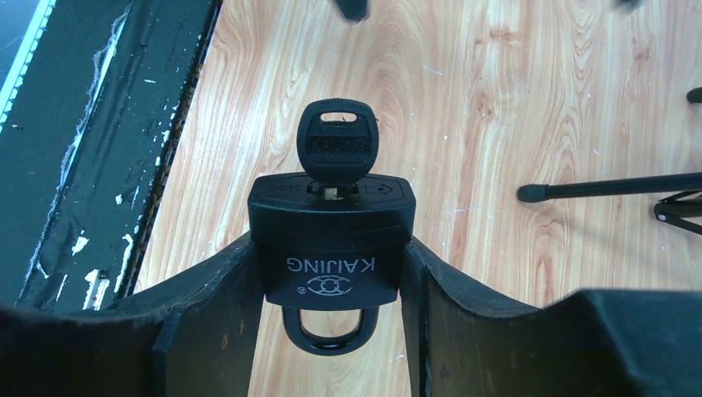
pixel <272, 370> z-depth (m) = 0.289
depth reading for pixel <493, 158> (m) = 0.357
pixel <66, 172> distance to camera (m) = 0.280
